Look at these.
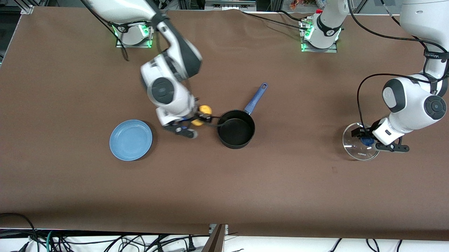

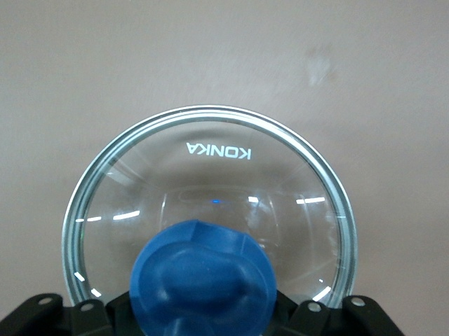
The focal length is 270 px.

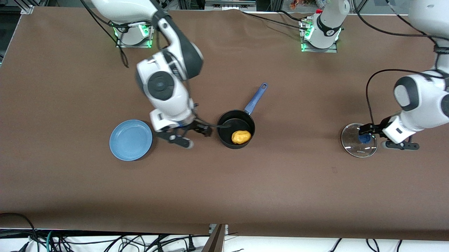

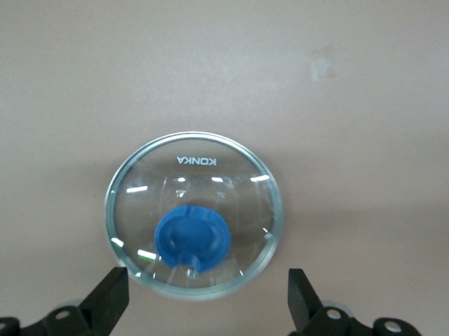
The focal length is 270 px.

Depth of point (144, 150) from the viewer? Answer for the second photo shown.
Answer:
I'd say 20.9 centimeters.
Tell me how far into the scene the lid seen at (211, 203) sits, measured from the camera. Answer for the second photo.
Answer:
21.6 centimeters or so.
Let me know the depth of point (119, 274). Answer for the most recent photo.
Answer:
The camera is 13.9 centimeters from point (119, 274).
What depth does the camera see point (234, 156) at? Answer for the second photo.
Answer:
About 21.4 centimeters from the camera.
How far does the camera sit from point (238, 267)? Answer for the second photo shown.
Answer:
Depth: 11.6 centimeters.
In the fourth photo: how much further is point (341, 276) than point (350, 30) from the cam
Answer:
Point (341, 276) is 4.8 centimeters farther back.
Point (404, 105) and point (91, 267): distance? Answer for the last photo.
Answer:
That's roughly 35.8 centimeters.
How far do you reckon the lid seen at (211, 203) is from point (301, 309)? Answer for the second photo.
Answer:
12.0 centimeters
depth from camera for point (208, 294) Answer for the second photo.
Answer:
Somewhere near 11.4 centimeters.
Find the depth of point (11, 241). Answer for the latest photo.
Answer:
27.1 centimeters from the camera.
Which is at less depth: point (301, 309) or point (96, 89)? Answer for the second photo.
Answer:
Point (301, 309) is closer to the camera.
